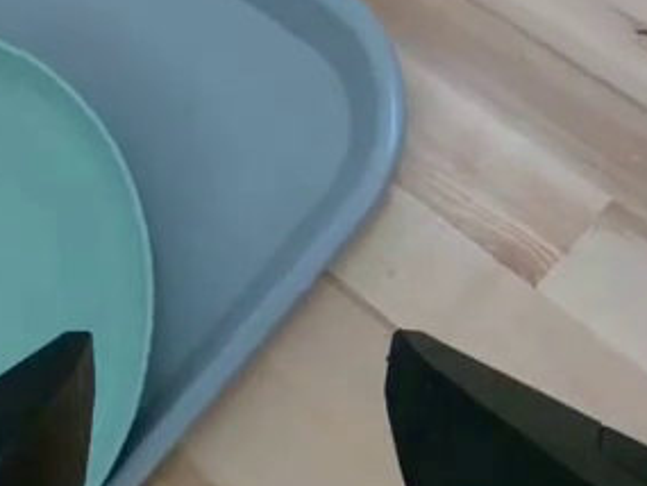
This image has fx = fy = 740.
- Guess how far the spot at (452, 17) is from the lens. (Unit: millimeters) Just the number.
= 318
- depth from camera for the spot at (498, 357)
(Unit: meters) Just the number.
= 0.295
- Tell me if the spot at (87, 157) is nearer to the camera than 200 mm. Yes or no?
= No.
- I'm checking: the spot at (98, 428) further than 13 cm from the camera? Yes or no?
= Yes.
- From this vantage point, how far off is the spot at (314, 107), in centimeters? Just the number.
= 31.3
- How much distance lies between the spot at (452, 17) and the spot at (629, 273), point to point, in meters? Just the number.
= 0.122
